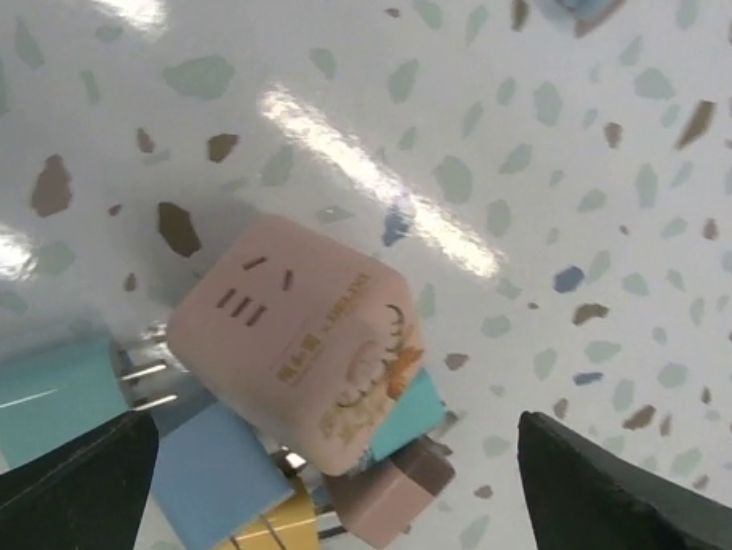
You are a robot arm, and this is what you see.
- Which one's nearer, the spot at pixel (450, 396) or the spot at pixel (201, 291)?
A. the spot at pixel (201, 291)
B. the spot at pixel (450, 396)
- A
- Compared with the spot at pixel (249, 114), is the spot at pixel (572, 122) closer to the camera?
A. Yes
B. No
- B
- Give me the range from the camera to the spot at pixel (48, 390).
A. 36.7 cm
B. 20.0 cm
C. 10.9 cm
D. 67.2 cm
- B
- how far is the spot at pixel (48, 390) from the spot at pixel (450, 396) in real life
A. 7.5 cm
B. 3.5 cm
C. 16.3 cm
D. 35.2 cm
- C
